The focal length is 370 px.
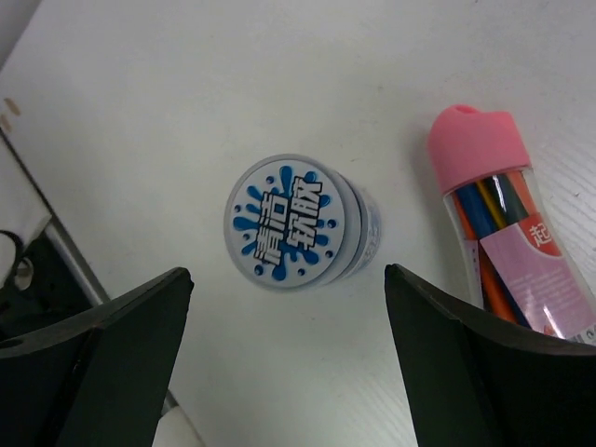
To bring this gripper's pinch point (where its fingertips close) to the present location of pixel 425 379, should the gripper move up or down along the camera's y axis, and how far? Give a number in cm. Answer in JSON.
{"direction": "down", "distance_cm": 2.4}

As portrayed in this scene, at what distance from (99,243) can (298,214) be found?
222 mm

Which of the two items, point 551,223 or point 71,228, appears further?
point 71,228

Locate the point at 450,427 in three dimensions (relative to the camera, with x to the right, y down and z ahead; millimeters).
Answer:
(36, 48, 86)

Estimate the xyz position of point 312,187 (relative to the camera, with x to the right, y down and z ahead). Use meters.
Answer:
(0.006, -0.017, 0.162)

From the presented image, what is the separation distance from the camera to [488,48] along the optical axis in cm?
20.0

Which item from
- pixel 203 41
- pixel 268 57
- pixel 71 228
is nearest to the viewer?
pixel 268 57

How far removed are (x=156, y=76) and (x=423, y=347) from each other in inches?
11.26

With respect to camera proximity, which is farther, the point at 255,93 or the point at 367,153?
the point at 255,93

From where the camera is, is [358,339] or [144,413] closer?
[144,413]

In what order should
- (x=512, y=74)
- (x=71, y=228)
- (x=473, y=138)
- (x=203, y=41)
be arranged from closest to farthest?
(x=473, y=138), (x=512, y=74), (x=203, y=41), (x=71, y=228)

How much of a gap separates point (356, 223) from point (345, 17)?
0.490ft

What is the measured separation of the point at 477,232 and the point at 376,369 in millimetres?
101

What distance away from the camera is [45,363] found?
66 millimetres

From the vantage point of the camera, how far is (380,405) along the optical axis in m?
0.212

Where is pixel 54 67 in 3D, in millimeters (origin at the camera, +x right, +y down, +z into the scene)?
(-232, -150, 344)

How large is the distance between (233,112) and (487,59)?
16.3cm

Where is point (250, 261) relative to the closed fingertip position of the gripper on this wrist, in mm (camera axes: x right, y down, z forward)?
(-18, -3, 22)

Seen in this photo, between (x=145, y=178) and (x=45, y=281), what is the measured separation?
13.4 cm

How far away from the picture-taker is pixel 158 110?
0.290 meters

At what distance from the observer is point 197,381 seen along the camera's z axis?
26.1 centimetres

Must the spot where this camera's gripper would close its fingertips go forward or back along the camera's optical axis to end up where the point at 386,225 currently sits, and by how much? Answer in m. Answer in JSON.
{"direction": "forward", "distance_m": 0.067}

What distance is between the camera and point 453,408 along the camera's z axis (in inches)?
3.31

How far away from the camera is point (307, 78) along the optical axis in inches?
9.49

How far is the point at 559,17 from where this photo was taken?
188 mm

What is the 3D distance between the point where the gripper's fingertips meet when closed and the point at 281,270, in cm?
1.6

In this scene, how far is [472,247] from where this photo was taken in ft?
0.548
